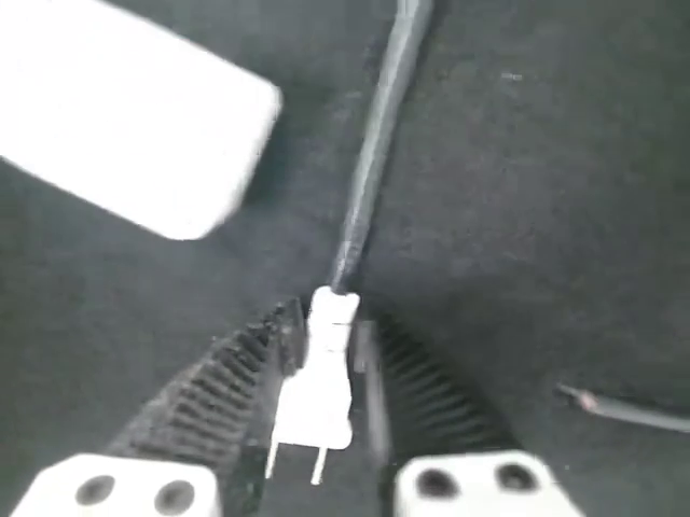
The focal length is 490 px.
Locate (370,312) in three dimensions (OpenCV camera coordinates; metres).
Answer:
(0.007, 0.015, 0.116)

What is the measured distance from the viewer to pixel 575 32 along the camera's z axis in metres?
0.09

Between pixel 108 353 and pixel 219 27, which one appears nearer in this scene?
pixel 219 27

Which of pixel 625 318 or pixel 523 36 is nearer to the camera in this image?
pixel 523 36

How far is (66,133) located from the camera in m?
0.09

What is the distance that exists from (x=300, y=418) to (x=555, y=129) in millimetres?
88

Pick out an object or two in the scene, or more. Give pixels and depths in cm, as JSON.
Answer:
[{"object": "plug", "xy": [315, 392], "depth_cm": 12.1}, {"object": "white block", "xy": [130, 128], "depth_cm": 8.9}]

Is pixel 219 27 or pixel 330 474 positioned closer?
pixel 219 27

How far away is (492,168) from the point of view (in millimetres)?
103

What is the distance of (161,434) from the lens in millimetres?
85

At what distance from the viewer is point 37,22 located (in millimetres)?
86

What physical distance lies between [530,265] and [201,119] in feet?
0.25

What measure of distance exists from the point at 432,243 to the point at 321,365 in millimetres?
40

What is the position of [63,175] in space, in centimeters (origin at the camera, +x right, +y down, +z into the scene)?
(-5.1, -1.4, 9.1)

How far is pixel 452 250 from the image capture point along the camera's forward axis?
11.0cm

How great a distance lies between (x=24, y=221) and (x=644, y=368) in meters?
0.15

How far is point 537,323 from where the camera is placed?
0.12 metres

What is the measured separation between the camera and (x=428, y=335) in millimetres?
119
